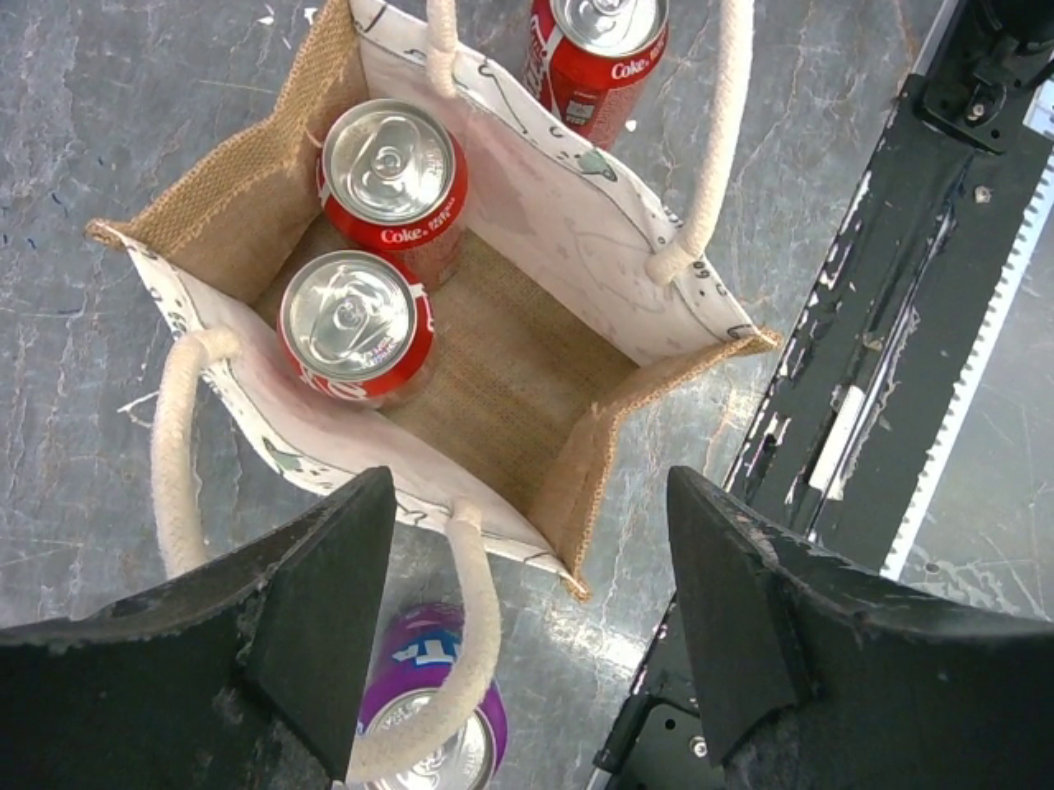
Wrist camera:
Can you estimate how wide the red can at <356, 329> actually is? A rough figure will do.

62 millimeters

The bag at <583, 308> — depth? A rough figure will do.

364 millimeters

the depth at the purple Fanta can at <422, 637>? A rough figure will do.

298 millimeters

Tell me the distance from the camera to the red can at <356, 329>. A rough figure will do.

256 millimeters

